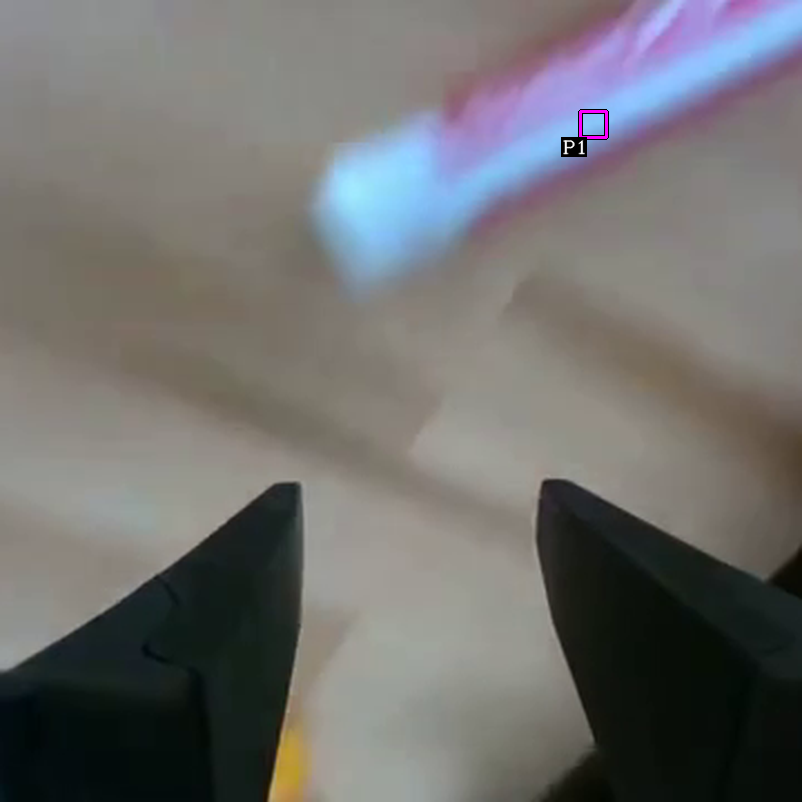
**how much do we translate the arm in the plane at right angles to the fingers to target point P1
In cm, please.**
Go 1.9cm to the right and 5.6cm up.

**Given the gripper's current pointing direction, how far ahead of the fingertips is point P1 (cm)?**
Point P1 is 0.6cm ahead.

